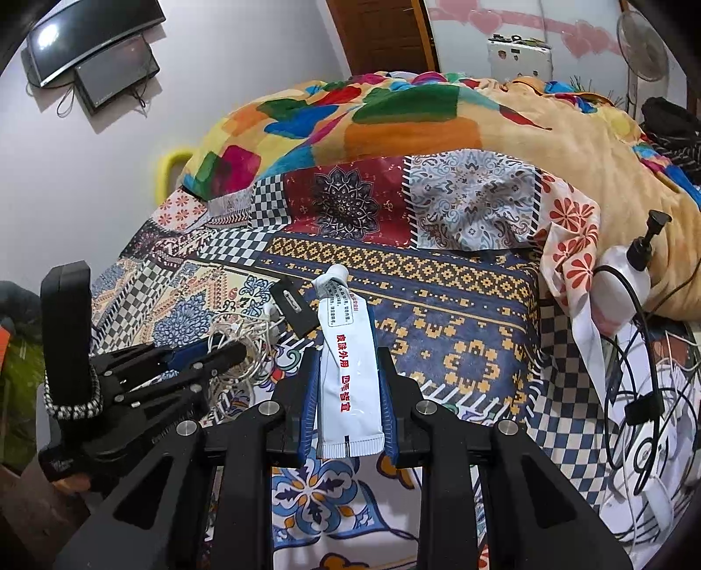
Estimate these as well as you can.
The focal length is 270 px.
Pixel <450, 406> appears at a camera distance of six inches.
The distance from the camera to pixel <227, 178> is twenty-two inches.
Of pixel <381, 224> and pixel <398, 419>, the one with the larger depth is pixel <381, 224>.
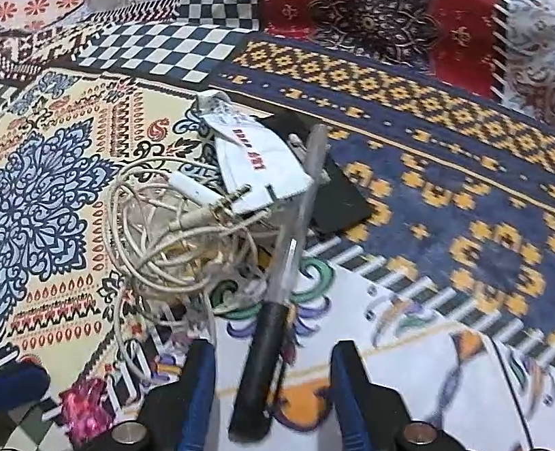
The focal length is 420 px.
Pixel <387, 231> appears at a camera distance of seven inches.
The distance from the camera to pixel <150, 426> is three inches.
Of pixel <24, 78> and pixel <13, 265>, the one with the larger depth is pixel <24, 78>.
